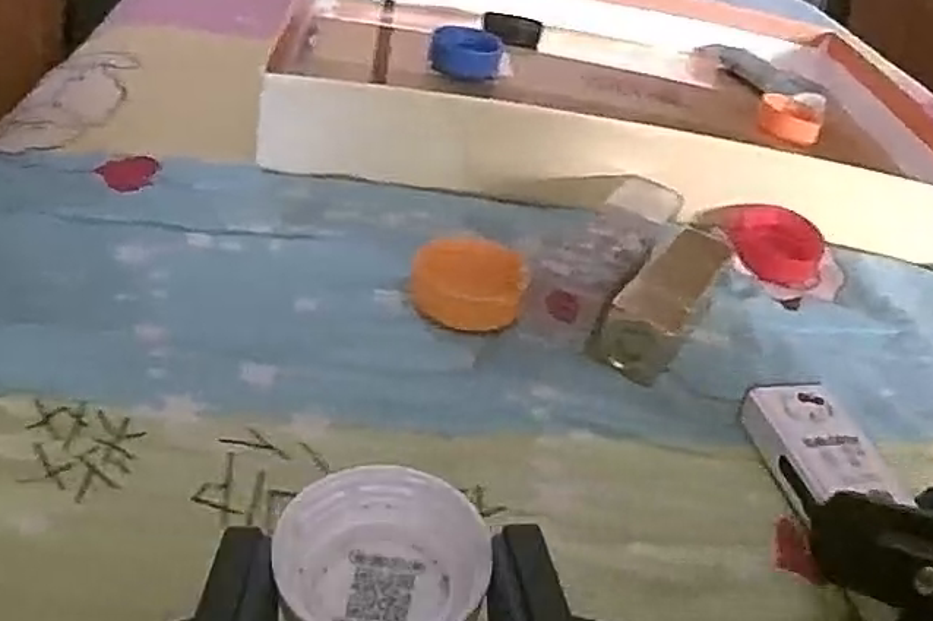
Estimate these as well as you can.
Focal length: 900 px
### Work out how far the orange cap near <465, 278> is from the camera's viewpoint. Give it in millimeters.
231

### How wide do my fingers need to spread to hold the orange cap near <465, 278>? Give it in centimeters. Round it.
3

